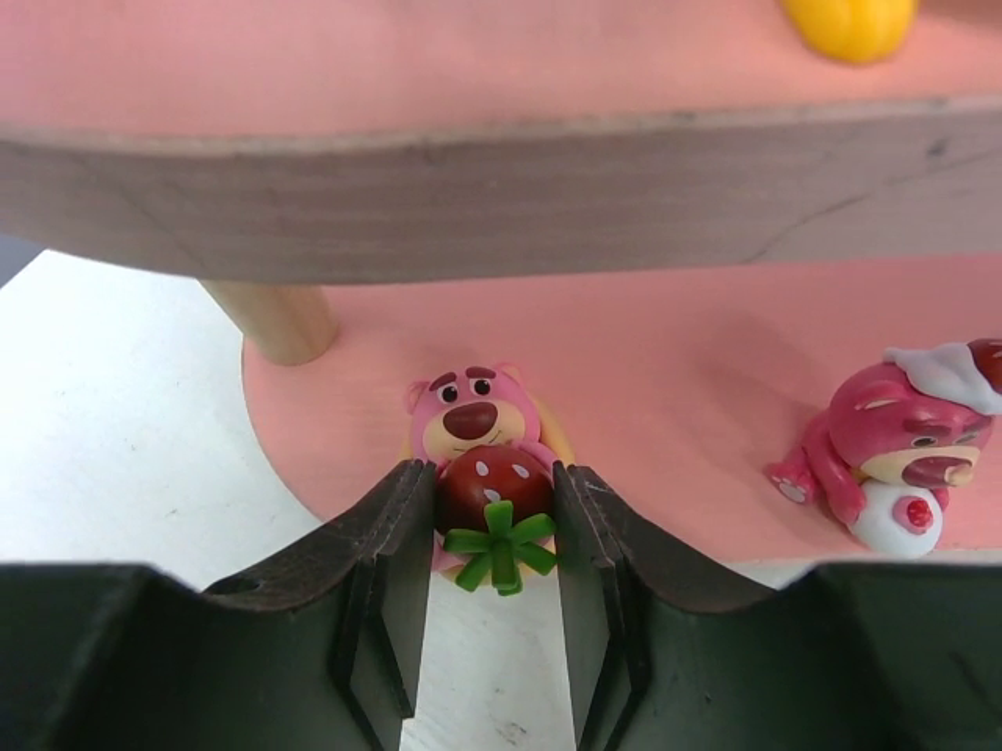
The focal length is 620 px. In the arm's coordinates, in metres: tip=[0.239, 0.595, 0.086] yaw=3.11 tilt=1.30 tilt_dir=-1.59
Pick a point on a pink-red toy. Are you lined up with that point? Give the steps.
Pink-red toy: at (902, 431)
Where the gripper would land, going straight down: (485, 451)
Offset right in the picture ~ 0.100 m
Offset up in the picture ~ 0.002 m
Picture right, in the arm's axes = (cos(yaw), sin(yaw)) = (cos(3.11), sin(3.11)) = (-1.000, 0.032)
Picture up, in the arm's axes = (-sin(yaw), cos(yaw)) = (-0.032, -1.000)
Move = offset right * picture right + offset up * picture up = 0.100 * (-1.000, 0.032) + 0.002 * (-0.032, -1.000) = (-0.100, 0.001) m
New position = tip + move = (0.239, 0.595) + (-0.100, 0.001) = (0.139, 0.596) m
Length of the move = sqrt((-0.100)**2 + 0.001**2) = 0.100 m
Lined up (within 0.02 m)? 0.100 >= 0.02, so no
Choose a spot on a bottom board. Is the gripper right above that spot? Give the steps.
Bottom board: at (680, 379)
Where the gripper would land, going straight down: (485, 451)
Offset right in the picture ~ 0.062 m
Offset up in the picture ~ 0.039 m
Picture right, in the arm's axes = (cos(yaw), sin(yaw)) = (cos(3.11), sin(3.11)) = (-1.000, 0.032)
Picture up, in the arm's axes = (-sin(yaw), cos(yaw)) = (-0.032, -1.000)
Move = offset right * picture right + offset up * picture up = 0.062 * (-1.000, 0.032) + 0.039 * (-0.032, -1.000) = (-0.063, -0.037) m
New position = tip + move = (0.239, 0.595) + (-0.063, -0.037) = (0.176, 0.558) m
Length of the move = sqrt((-0.063)**2 + (-0.037)**2) = 0.073 m
Lined up (within 0.02 m)? 0.073 >= 0.02, so no
